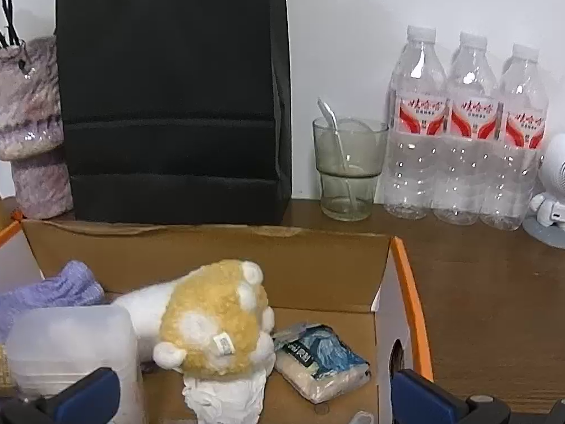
[request] Jaw opening for the packet? [cm]
[reply] 6.1 cm
[request] How far away does the plush sit from the point where this was shot? [cm]
[reply] 20.9 cm
[request] When you look at this photo, can you tell me which of the two, the packet or the tub, is positioned farther away from the camera that took it?
[reply] The packet
[request] I want to know how far the crumpled wipe is from the camera. [cm]
[reply] 23.0 cm
